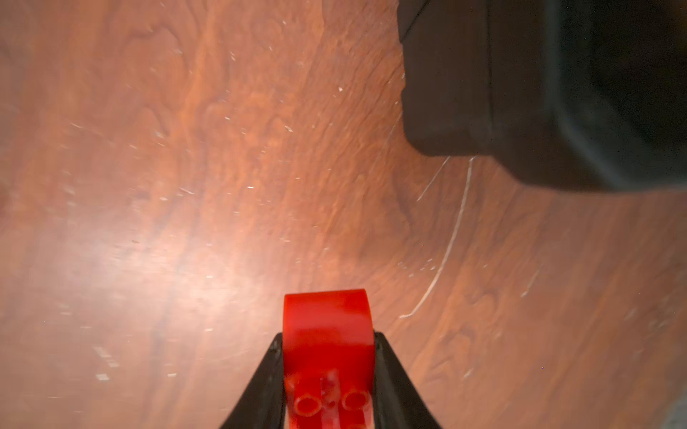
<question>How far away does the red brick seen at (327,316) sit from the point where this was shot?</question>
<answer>I'd say 8.6 cm.</answer>
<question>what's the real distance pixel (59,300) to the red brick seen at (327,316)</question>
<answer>My estimate is 19.6 cm.</answer>
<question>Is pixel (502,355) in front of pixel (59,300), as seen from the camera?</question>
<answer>no</answer>
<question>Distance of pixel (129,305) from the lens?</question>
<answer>Maybe 16.4 cm.</answer>
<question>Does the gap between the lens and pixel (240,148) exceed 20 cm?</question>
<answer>no</answer>
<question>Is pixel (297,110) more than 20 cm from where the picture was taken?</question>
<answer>no</answer>
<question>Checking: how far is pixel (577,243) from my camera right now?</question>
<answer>18.3 cm from the camera.</answer>
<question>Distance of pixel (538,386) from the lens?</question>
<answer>20.0 cm from the camera.</answer>
